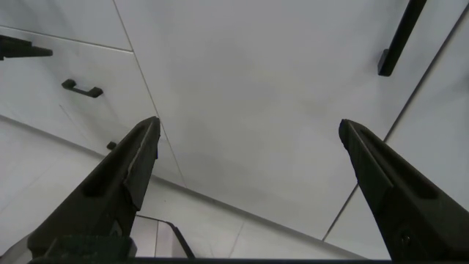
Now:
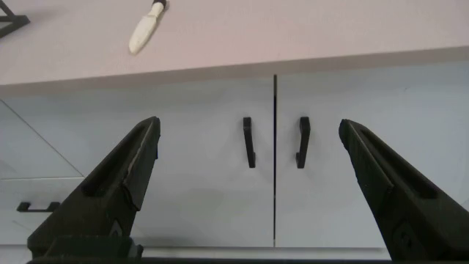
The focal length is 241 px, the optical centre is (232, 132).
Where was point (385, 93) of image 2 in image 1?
out of view
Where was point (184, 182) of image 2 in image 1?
[255, 92]
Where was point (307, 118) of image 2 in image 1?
out of view
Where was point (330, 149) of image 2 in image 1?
out of view
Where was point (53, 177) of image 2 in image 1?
[108, 46]
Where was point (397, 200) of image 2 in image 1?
on the gripper
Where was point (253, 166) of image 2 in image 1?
[380, 74]
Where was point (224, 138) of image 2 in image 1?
[353, 13]
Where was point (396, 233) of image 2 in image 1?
on the gripper
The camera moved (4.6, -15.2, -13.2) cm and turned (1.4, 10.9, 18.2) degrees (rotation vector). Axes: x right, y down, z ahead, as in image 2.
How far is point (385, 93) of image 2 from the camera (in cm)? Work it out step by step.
Same point in image 1: out of view, so can't triangulate
Depth ~ 30.8 cm
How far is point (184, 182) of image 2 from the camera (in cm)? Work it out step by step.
Same point in image 1: (255, 92)
Lens distortion: small
With the camera's turn undone = (255, 92) rotated by (-1.4, -10.9, -18.2) degrees = (197, 100)
Parallax in y = 100 - 182 = -82 px
Pixels from centre = 100 - 132 = -32 px
Depth = (focal length * move down - pixels from centre * move ahead) / parallax = (241 * (-15.2) - (-32) * (-13.2)) / (-82) = (-3663.2 - 422.4) / (-82) = -4085.6 / (-82) = 49.8 cm
